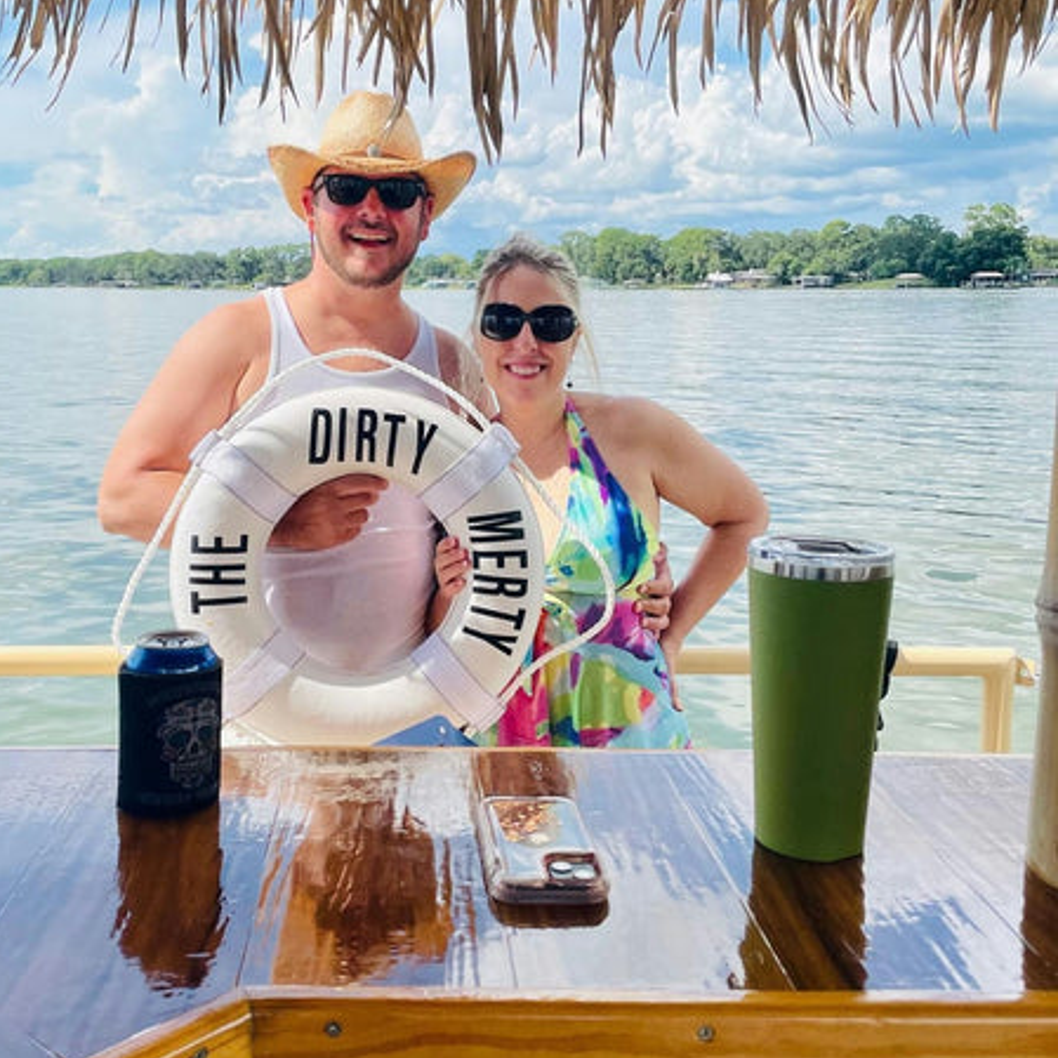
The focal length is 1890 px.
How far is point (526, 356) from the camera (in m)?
2.328
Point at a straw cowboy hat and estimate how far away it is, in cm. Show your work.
Location: (371, 151)
Endpoints: (269, 147), (477, 159)
Span in pixels = sqrt((477 - 269)^2 + (159 - 147)^2) = 208 px
Real span: about 27.0 cm
Distance = focal length * real span / span in pixels = 1890 * 27.0 / 208 = 245.3 cm
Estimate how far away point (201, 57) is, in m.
2.214
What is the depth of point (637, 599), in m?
2.253
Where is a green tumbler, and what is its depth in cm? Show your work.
Location: (816, 689)
Endpoints: (809, 858), (821, 538)
Span in pixels = sqrt((821 - 809)^2 + (858 - 538)^2) = 320 px
Real span: about 23.5 cm
Distance = focal length * real span / span in pixels = 1890 * 23.5 / 320 = 138.8 cm
